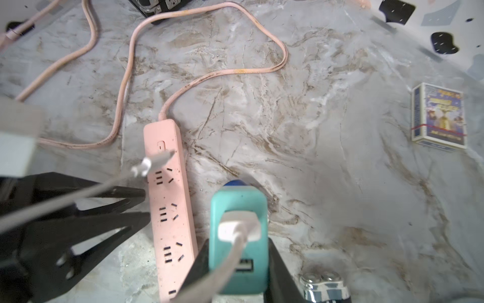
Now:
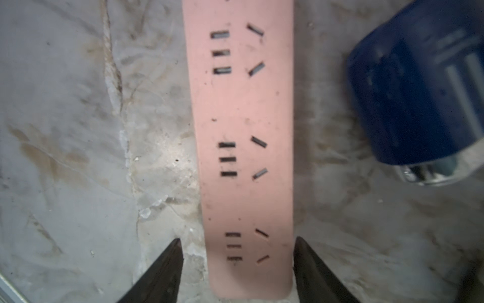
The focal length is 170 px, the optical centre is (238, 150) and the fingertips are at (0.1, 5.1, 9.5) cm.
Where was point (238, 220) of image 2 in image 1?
[173, 283]
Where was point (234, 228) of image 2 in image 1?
[172, 288]
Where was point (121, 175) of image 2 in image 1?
[117, 277]
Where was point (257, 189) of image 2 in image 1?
[180, 264]
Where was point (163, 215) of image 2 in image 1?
[139, 298]
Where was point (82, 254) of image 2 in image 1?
out of view
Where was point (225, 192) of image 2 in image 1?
[168, 270]
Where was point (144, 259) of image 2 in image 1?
out of view
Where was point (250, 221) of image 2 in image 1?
[179, 281]
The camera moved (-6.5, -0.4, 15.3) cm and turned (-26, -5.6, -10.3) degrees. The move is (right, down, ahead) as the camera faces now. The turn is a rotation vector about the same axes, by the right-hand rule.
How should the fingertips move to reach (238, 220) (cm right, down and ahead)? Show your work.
Same point in image 1: (173, 283)
Lens distortion: small
Corrected for the turn = (173, 283) rotated by (26, 5.6, 10.3) degrees = (190, 176)
Parallax in x = 190 − 238 = -48 px
Pixels from centre = 190 − 238 = -48 px
Depth = (focal length × move right − pixels from centre × move ahead) ÷ parallax = (170 × (-6.5) − (-48) × 15.3) ÷ (-48) = (-1105 − (-734.4)) ÷ (-48) = -370.6 ÷ (-48) = 7.7 cm
Right of the camera ≈ 0.0 cm
Down from the camera ≈ 2.9 cm
From the fingertips = (right, down, depth) − fingertips = (0.0, 2.9, 7.7) − (0.1, 5.1, 9.5) = (-0.1, -2.2, -1.8) cm
If I closed now, would that point be between the fingertips? no
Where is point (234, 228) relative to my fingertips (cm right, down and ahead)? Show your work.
Same point in image 1: (172, 288)
Lens distortion: small, but non-square pixels can throw off triangulation
Estimated depth ≈ 8.0 cm
Right of the camera ≈ -0.2 cm
Down from the camera ≈ 3.4 cm
From the fingertips = (right, down, depth) − fingertips = (-0.2, 3.4, 8.0) − (0.1, 5.1, 9.5) = (-0.3, -1.7, -1.5) cm
If I closed now, would that point be between the fingertips? no
